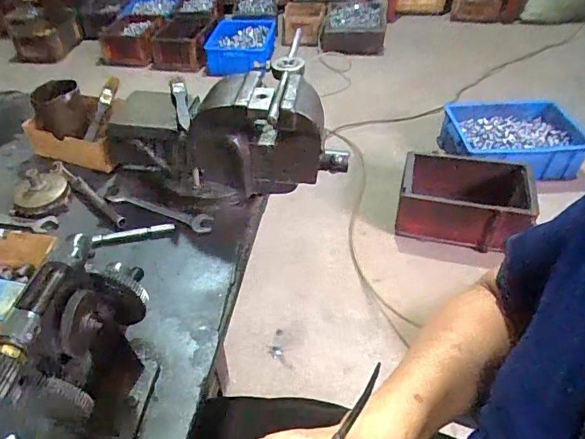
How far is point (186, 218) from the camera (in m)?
0.65
